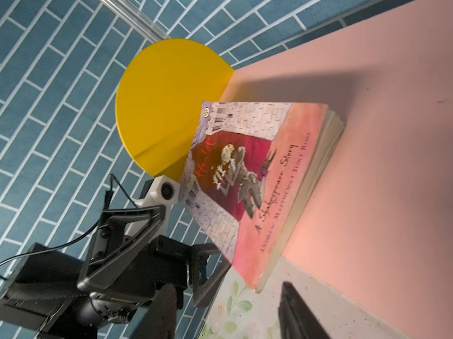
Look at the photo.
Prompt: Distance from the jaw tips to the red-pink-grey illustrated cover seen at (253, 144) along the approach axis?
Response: Estimated 14.5 cm.

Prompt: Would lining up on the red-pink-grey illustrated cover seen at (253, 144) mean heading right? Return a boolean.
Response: true

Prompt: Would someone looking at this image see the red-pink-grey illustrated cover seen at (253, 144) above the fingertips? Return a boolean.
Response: True.

